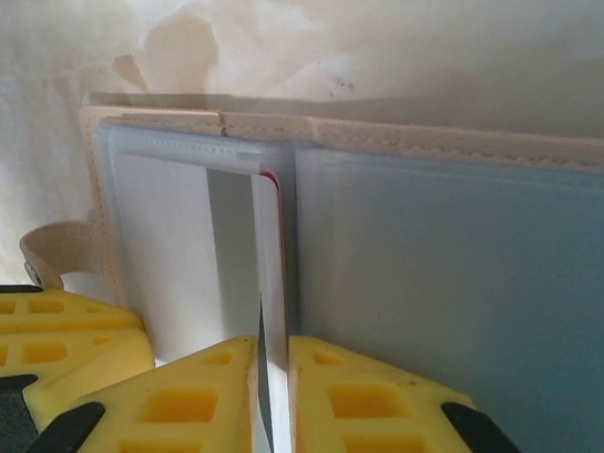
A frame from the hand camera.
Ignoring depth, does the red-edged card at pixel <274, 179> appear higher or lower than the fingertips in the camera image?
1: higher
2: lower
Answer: 1
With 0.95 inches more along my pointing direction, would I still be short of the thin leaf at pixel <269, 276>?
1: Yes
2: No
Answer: 2
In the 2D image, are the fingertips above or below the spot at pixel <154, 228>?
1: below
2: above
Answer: 1
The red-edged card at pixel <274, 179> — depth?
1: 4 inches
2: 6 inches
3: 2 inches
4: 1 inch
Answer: 1
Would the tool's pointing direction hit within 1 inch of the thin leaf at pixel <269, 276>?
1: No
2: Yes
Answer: 2
